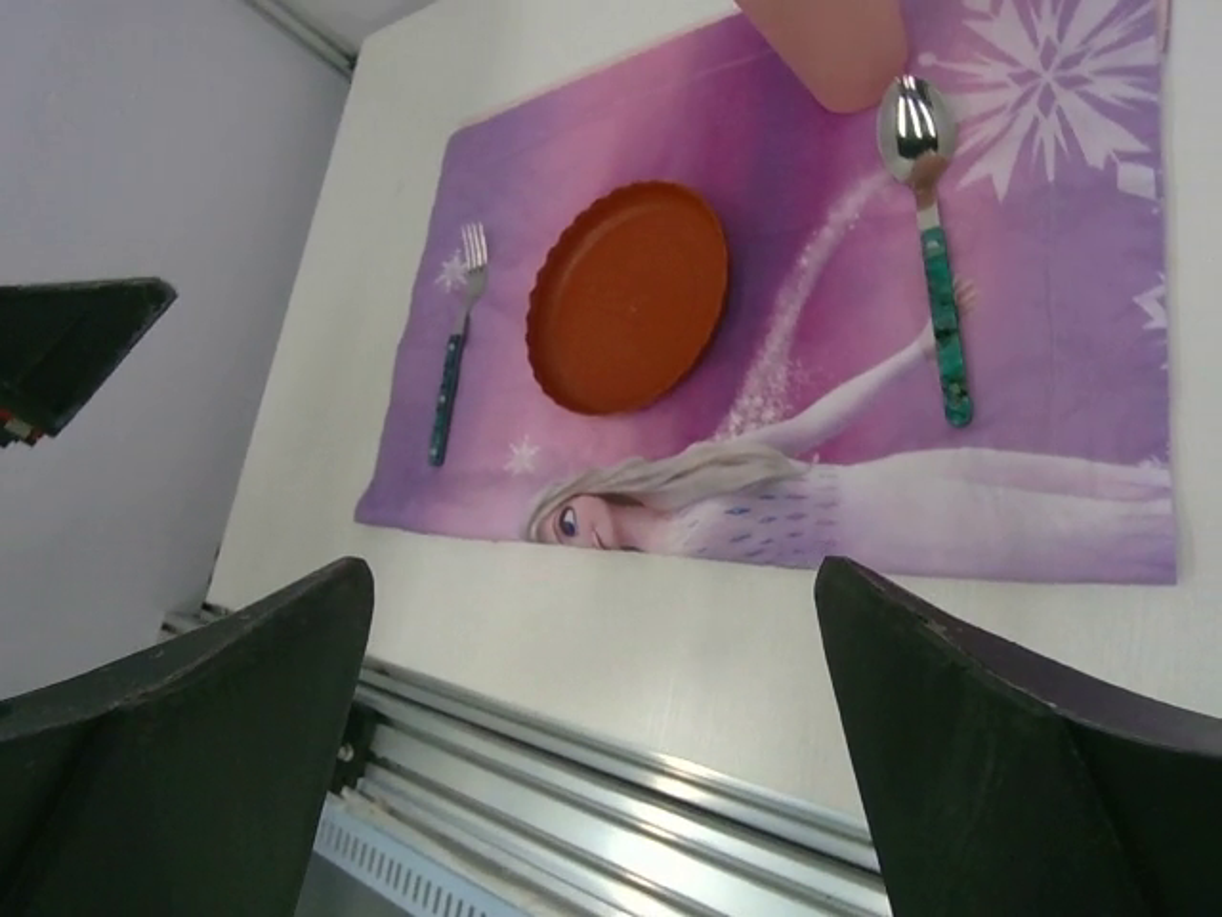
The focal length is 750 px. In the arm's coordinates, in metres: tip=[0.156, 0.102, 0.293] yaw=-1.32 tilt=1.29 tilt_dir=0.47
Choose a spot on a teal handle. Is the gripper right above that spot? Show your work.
Teal handle: at (940, 277)
Where the gripper would land: (932, 666)
Error right in the image: about 0.034 m
Error up in the image: about 0.203 m
Image right, in the arm's axes = (cos(yaw), sin(yaw)) = (cos(-1.32), sin(-1.32)) = (0.248, -0.969)
Image up, in the arm's axes = (-sin(yaw), cos(yaw)) = (0.969, 0.248)
Move = error right * image right + error up * image up = 0.034 * (0.248, -0.969) + 0.203 * (0.969, 0.248) = (0.205, 0.017) m
New position = tip + move = (0.156, 0.102) + (0.205, 0.017) = (0.361, 0.119) m
Distance to move = sqrt(0.205^2 + 0.017^2) = 0.206 m
Lined up (within 0.02 m)? 0.206 >= 0.02, so no
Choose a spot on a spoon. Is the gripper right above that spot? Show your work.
Spoon: at (913, 115)
Where the gripper would land: (932, 666)
Error right in the image: about 0.037 m (measured parallel to the ground, though from here the point appears left of the landing spot)
Error up in the image: about 0.302 m
Image right, in the arm's axes = (cos(yaw), sin(yaw)) = (cos(-1.32), sin(-1.32)) = (0.248, -0.969)
Image up, in the arm's axes = (-sin(yaw), cos(yaw)) = (0.969, 0.248)
Move = error right * image right + error up * image up = 0.037 * (0.248, -0.969) + 0.302 * (0.969, 0.248) = (0.302, 0.039) m
New position = tip + move = (0.156, 0.102) + (0.302, 0.039) = (0.458, 0.141) m
Distance to move = sqrt(0.302^2 + 0.039^2) = 0.305 m
Lined up (within 0.02 m)? 0.305 >= 0.02, so no
